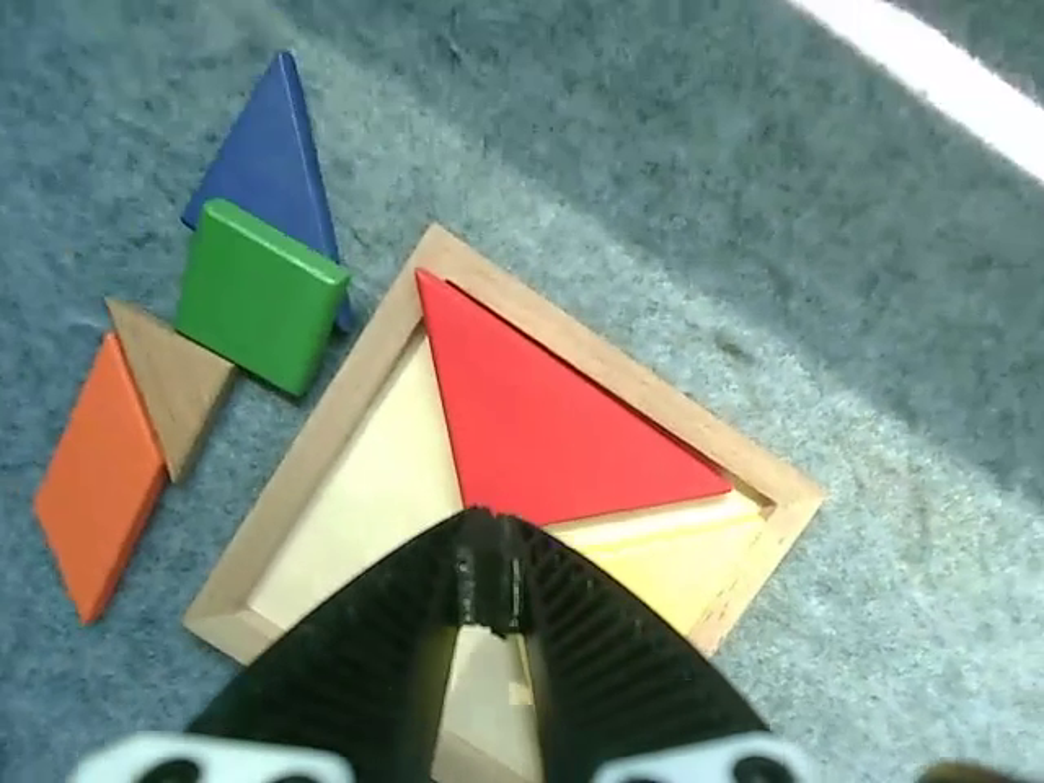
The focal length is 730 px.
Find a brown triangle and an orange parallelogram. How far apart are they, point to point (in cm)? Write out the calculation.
Brown triangle: pixel (172, 387), depth ≈ 18.2 cm
Orange parallelogram: pixel (103, 473), depth ≈ 18.4 cm
Offset across the image ≈ 2.8 cm
Depth offset = 18.4 − 18.2 = 0.2 cm
Total distance = √(offset across the image² + depth offset²) = √(2.8² + 0.2²) = 2.8 cm
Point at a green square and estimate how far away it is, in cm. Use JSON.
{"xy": [263, 294], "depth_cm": 17.2}
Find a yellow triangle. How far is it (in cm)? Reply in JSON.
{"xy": [672, 563], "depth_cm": 19.0}
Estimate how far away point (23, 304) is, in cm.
18.7
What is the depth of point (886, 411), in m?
0.194
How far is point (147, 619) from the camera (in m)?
0.198
